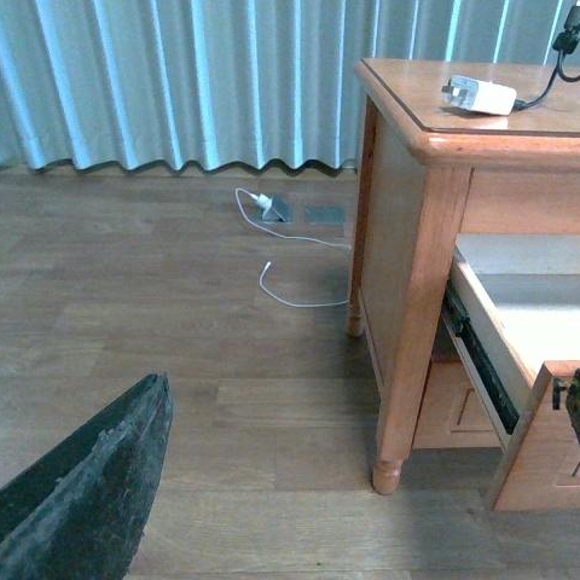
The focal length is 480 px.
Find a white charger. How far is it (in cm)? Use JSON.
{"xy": [469, 93], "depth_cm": 39.4}
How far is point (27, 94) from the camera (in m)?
1.53
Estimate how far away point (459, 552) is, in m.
0.61
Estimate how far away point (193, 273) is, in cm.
116.0
